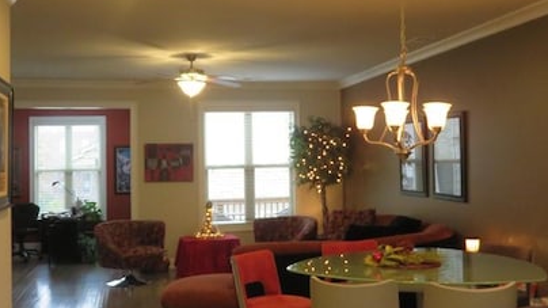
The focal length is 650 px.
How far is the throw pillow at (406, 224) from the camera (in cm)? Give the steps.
Edges: (389, 225), (424, 225)
Physical size ≈ 36.6 cm
Size in pixels = 424 - 389 = 35 px
Distance from the camera = focal length × physical size / size in pixels = 650 × 36.6 / 35 = 679.7 cm
